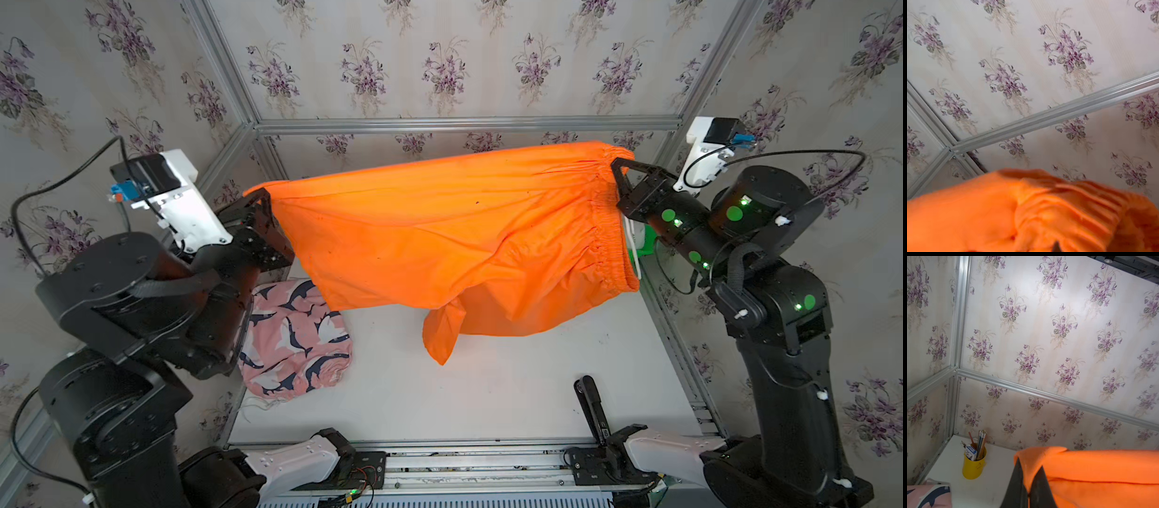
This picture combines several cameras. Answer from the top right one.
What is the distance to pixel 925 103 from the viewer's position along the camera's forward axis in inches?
38.03

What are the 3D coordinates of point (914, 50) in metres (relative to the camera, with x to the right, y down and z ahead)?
(-0.342, -0.214, 0.853)

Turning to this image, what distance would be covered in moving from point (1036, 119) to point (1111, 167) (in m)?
0.249

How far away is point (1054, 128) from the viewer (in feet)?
2.594

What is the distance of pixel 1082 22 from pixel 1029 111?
11.75 inches

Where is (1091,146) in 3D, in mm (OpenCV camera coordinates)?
(170, 52, 763)

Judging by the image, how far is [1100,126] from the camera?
0.715m

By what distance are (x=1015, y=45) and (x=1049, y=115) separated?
7.88 inches

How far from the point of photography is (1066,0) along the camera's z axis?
22.89 inches

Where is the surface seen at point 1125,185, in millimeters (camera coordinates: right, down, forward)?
(271, 159, 783)

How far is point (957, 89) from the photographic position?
0.875 metres

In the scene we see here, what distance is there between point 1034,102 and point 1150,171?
36.3 centimetres

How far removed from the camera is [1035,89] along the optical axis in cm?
75.1

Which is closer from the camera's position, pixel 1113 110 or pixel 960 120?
pixel 1113 110

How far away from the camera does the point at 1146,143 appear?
67.6cm

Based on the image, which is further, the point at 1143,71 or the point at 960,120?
the point at 960,120

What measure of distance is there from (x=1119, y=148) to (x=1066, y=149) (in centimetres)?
15.7

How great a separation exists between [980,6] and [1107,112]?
15.79 inches

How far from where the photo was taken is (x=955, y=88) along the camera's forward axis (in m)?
0.878

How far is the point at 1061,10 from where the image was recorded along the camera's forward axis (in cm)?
59.8
